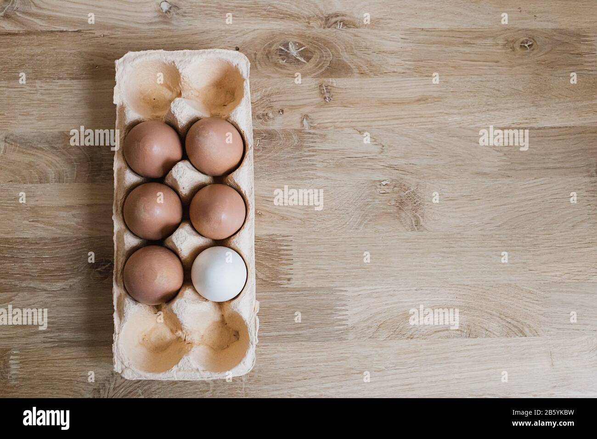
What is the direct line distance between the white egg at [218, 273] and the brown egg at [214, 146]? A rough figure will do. Best guess: 10cm.
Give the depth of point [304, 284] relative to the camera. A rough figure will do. It's roughly 46cm from the lens.
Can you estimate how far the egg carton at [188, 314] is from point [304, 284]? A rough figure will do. Around 10cm.
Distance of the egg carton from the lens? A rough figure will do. Its depth is about 41cm.
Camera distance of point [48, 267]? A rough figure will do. Close to 46cm.
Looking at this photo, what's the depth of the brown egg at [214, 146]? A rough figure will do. Around 40cm.
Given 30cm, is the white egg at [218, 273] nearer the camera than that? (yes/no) No
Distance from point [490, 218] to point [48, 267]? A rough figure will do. Just about 38cm.
